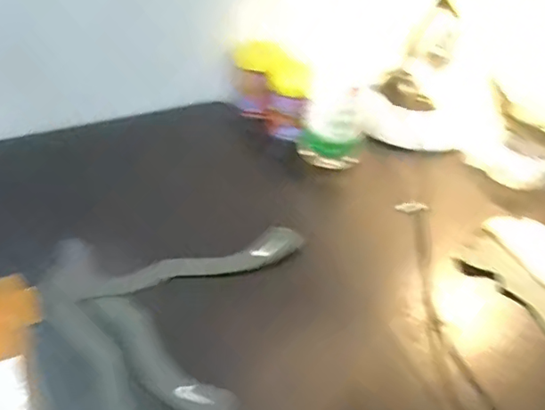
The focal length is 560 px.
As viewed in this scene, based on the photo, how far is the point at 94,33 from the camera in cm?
72.4

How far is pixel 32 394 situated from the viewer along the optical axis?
1.463 ft

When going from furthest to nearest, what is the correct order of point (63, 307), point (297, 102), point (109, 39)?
point (109, 39) → point (297, 102) → point (63, 307)

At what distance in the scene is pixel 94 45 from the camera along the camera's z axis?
739mm

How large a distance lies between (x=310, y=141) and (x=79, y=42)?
325mm

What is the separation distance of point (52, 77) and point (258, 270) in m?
0.389

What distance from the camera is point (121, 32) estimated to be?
2.511ft

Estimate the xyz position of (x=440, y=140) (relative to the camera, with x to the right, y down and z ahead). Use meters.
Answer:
(0.210, -0.081, 0.699)

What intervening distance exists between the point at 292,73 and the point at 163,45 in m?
0.288

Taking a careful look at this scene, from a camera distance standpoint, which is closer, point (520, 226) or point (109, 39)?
point (520, 226)

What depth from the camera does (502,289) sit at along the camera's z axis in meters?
0.553

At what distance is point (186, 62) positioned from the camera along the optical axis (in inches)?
35.53

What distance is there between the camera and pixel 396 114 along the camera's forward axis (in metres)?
0.682

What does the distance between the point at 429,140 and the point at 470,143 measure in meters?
0.052

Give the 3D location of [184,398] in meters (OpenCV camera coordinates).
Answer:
(-0.070, 0.155, 0.448)

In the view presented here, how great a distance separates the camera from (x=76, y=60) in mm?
730

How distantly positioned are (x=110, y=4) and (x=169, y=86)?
0.659 feet

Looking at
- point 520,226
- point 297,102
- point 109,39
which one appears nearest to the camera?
point 520,226

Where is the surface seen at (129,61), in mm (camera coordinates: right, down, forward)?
(-207, -209, 811)

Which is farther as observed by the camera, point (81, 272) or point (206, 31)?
point (206, 31)

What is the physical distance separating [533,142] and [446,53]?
8.21 inches

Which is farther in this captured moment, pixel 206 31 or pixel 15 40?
pixel 206 31

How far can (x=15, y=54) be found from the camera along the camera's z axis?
642 millimetres
